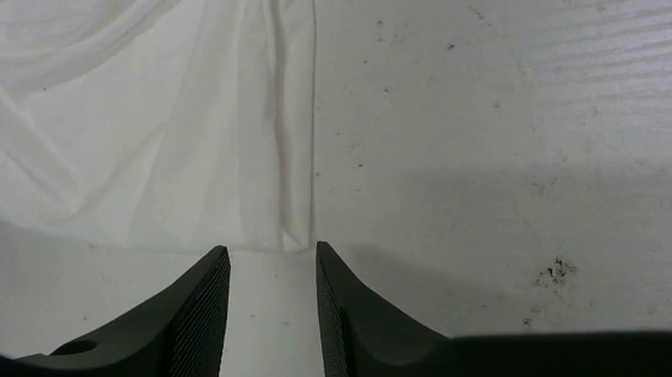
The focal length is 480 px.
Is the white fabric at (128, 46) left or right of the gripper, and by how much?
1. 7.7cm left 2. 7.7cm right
1.
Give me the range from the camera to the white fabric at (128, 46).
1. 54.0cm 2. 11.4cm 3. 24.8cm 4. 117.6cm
3.
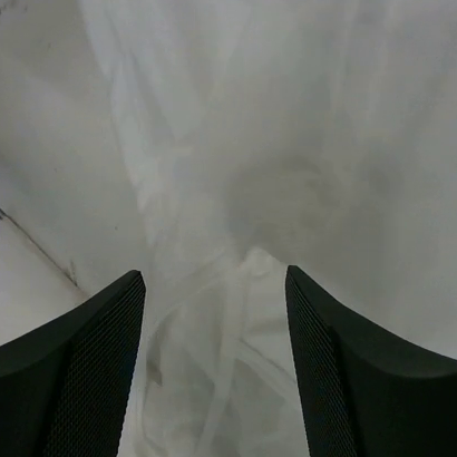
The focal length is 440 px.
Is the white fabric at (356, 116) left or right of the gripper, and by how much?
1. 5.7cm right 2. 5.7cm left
1.
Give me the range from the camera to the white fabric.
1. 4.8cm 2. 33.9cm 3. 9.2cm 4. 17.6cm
4.
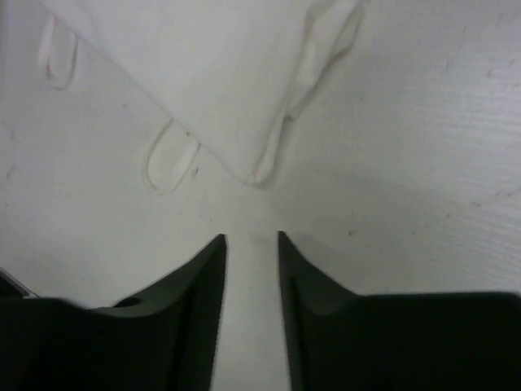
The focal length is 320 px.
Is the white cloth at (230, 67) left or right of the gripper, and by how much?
1.3cm left
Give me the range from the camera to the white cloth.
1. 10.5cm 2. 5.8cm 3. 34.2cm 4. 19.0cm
4.
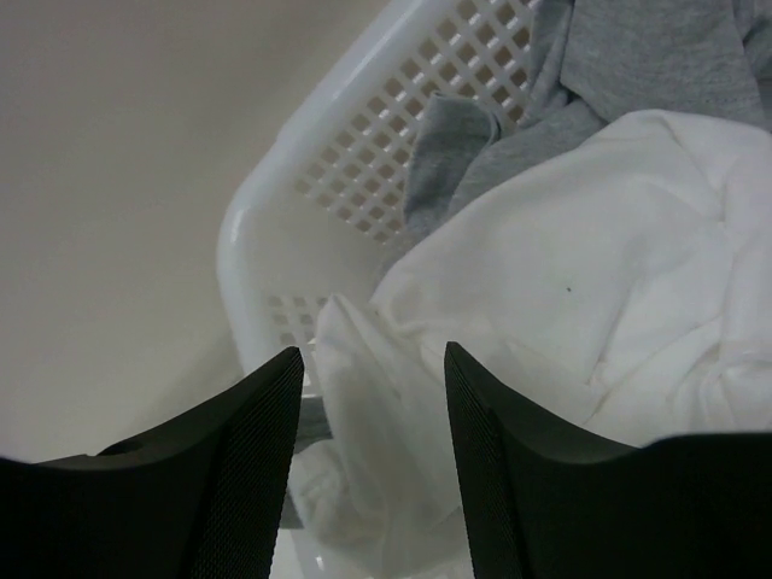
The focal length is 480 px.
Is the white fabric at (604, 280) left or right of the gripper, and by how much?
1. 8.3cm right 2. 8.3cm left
1.
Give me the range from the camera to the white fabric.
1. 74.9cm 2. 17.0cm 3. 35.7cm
2.
